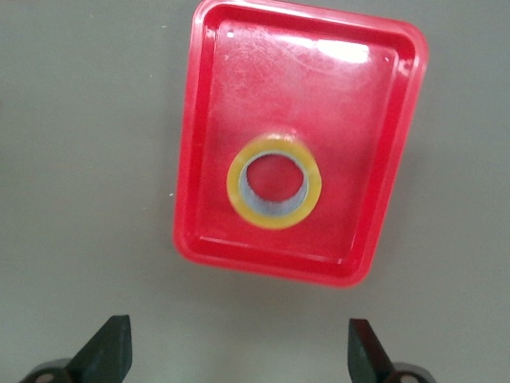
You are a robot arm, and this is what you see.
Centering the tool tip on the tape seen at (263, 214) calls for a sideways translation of 9 mm to the right.
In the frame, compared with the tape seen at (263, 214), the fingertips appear lower.
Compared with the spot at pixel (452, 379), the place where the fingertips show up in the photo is higher.
